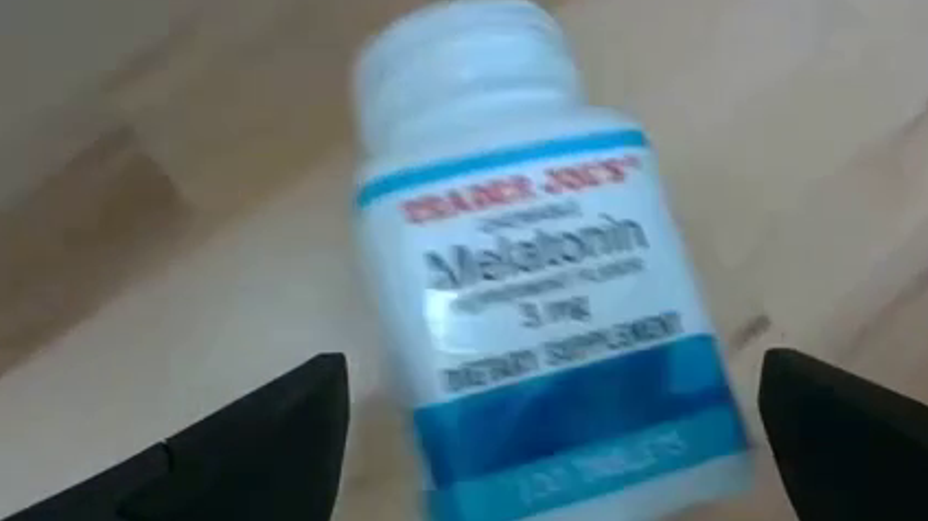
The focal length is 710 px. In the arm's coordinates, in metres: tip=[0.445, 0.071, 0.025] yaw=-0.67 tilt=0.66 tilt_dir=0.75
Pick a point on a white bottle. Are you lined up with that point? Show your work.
White bottle: pixel (550, 329)
Going straight down, the gripper lands at: (555, 384)
Error right in the image ~ -0.002 m
Error up in the image ~ 0.006 m
Image right, in the arm's axes = (cos(yaw), sin(yaw)) = (cos(-0.67), sin(-0.67)) = (0.784, -0.621)
Image up, in the arm's axes = (-sin(yaw), cos(yaw)) = (0.621, 0.784)
Move = error right * image right + error up * image up = -0.002 * (0.784, -0.621) + 0.006 * (0.621, 0.784) = (0.002, 0.006) m
Target = tip + move = (0.445, 0.071) + (0.002, 0.006) = (0.447, 0.077) m
Distance to move = sqrt(0.002**2 + 0.006**2) = 0.006 m
Lined up (within 0.02 m)? 0.006 < 0.02, so yes
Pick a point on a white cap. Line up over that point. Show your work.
White cap: pixel (476, 44)
Going straight down, the gripper lands at: (555, 384)
Error right in the image ~ -0.013 m
Error up in the image ~ 0.053 m
Image right, in the arm's axes = (cos(yaw), sin(yaw)) = (cos(-0.67), sin(-0.67)) = (0.784, -0.621)
Image up, in the arm's axes = (-sin(yaw), cos(yaw)) = (0.621, 0.784)
Move = error right * image right + error up * image up = -0.013 * (0.784, -0.621) + 0.053 * (0.621, 0.784) = (0.023, 0.050) m
Target = tip + move = (0.445, 0.071) + (0.023, 0.050) = (0.468, 0.121) m
Distance to move = sqrt(0.023**2 + 0.050**2) = 0.055 m
Already lined up (within 0.02 m)? 0.055 >= 0.02, so no
